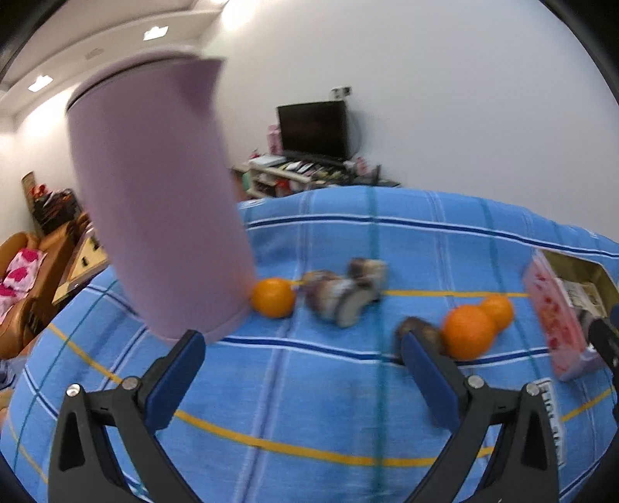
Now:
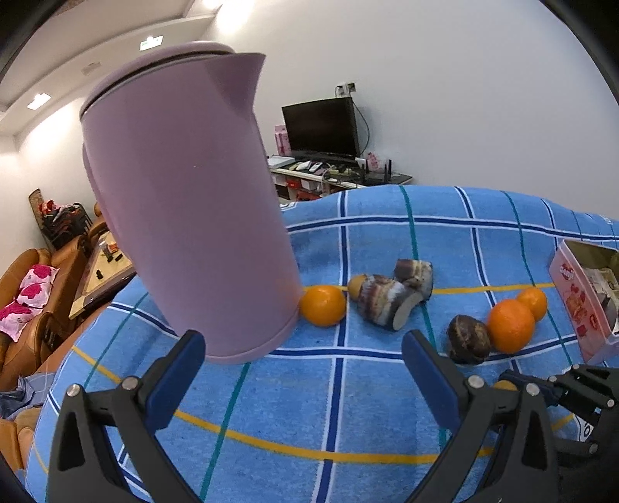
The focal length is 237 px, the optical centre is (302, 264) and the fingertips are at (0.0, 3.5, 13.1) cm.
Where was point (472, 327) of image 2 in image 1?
[420, 329]
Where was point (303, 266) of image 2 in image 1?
[264, 260]
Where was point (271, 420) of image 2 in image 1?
[211, 402]
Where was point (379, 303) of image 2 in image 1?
[324, 298]
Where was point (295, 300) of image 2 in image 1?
[247, 291]
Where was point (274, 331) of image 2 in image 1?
[224, 319]
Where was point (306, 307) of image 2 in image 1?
[256, 298]
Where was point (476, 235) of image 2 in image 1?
[441, 239]
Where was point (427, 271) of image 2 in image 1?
[380, 270]
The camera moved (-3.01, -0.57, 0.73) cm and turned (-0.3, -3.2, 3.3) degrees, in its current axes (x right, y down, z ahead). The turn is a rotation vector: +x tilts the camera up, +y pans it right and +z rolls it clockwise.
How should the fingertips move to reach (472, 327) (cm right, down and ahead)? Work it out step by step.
Same point in image 1: (420, 329)
Lens distortion: too large to triangulate
Depth ≈ 13.7 cm
Right of the camera ≈ 12.5 cm
Down from the camera ≈ 4.6 cm
From the fingertips = (right, down, depth) - fingertips = (12.5, 4.6, 13.7) - (0.0, 3.5, 13.1) = (12.5, 1.1, 0.6) cm
If I closed now, would that point be between the fingertips? no
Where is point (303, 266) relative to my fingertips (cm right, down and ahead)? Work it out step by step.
Same point in image 1: (264, 260)
Lens distortion: small
Without the rotation = (264, 260) rotated by (0.3, 3.2, -3.3) degrees = (277, 261)
Parallax in x = 277 - 303 = -26 px
Pixels from centre = 277 - 302 = -25 px
Depth = (focal length × move right - pixels from centre × move ahead) / parallax = (237 × (-3.01) - (-25) × 0.73) / (-26) = (-713.37 - (-18.25)) / (-26) = -695.12 / (-26) = 26.7 cm
Right of the camera = (x - centre x) × depth / focal length = (303 - 302) × 26.7 / 237 = 0.1 cm
Down from the camera = (y - centre y) × depth / focal length = (266 - 264) × 26.7 / 237 = 0.2 cm
From the fingertips = (right, down, depth) - fingertips = (0.1, 0.2, 26.7) - (0.0, 3.5, 13.1) = (0.1, -3.3, 13.6) cm
If I closed now, would that point be between the fingertips? no
